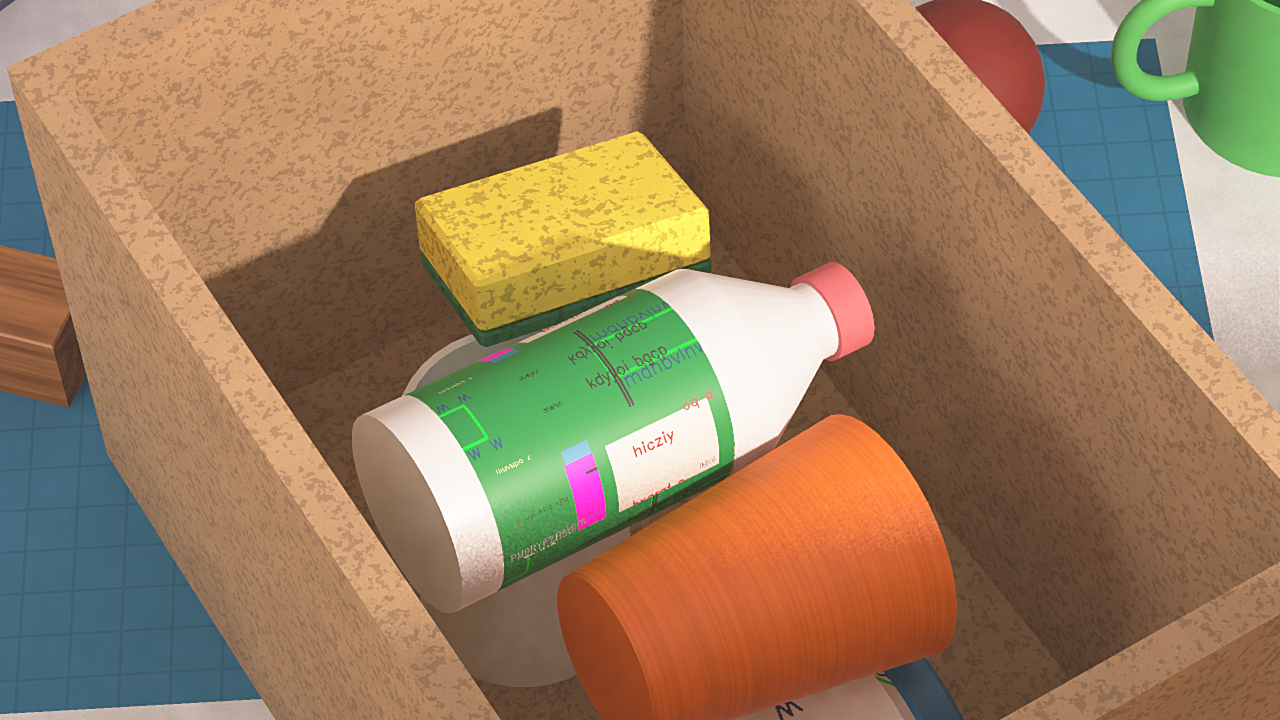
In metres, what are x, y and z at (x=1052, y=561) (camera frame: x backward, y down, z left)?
(-1.150, 0.069, -0.142)

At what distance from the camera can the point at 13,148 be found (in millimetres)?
1340

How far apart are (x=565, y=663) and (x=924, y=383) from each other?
161mm

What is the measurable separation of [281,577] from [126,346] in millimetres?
111

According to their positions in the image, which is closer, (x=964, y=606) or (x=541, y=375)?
(x=541, y=375)

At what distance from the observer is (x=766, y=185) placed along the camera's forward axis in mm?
1230

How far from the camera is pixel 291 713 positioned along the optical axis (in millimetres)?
1147

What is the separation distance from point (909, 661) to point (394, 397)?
0.915 feet

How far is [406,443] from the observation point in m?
1.017

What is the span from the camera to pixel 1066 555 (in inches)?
44.75

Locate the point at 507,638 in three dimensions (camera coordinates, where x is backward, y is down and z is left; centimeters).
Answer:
(-115.9, 9.7, 4.6)

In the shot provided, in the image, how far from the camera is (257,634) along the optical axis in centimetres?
113.6

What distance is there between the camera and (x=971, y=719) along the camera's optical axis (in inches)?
46.24

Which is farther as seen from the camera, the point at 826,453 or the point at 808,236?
the point at 808,236

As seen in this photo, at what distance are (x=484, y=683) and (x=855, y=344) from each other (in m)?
0.196

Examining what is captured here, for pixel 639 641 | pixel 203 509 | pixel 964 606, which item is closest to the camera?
pixel 639 641

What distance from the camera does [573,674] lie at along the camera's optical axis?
46.73 inches

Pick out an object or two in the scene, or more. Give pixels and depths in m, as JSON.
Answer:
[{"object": "sponge", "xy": [560, 236], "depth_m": 1.132}, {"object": "bottle", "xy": [595, 424], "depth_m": 1.032}]
